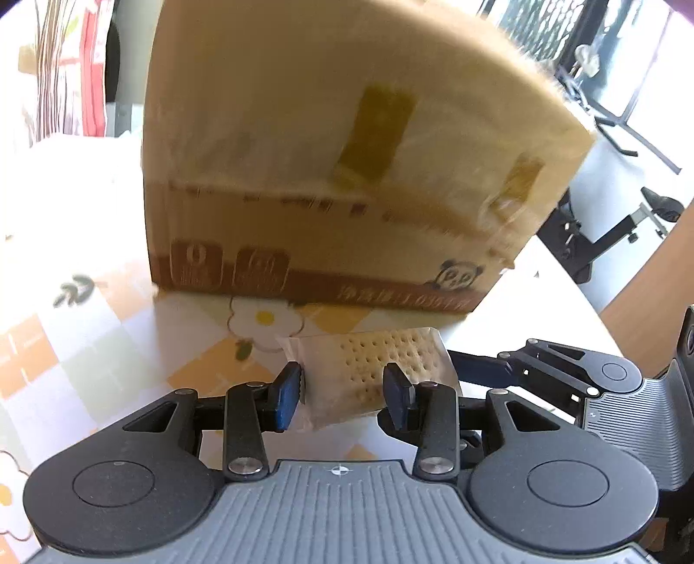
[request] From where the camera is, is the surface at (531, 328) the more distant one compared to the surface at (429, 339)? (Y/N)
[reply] Y
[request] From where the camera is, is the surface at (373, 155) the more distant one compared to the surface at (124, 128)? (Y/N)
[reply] N
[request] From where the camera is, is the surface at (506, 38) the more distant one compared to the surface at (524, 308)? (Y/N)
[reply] N
